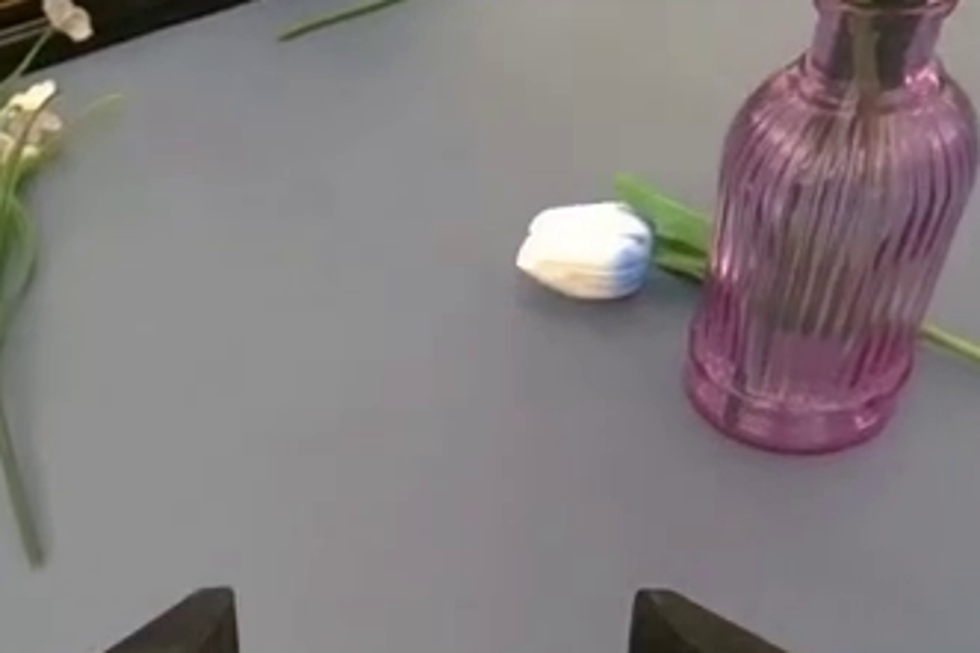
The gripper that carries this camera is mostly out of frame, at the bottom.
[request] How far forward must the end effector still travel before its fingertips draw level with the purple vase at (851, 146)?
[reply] The purple vase at (851, 146): 14.1 cm.
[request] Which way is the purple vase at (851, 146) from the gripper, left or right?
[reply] I'm going with right.
